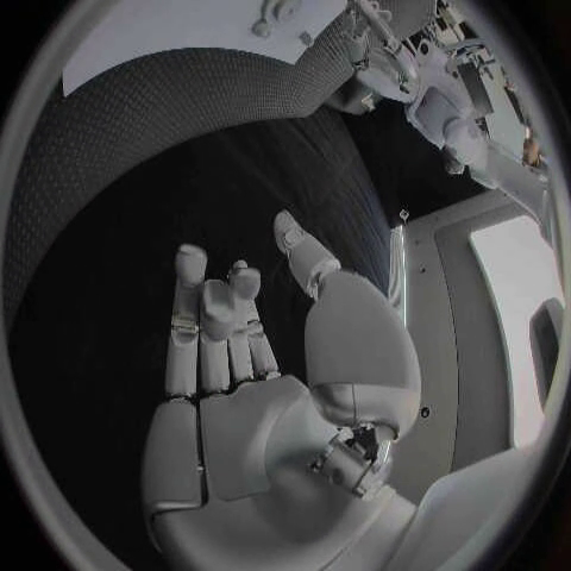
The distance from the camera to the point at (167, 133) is 183 mm.
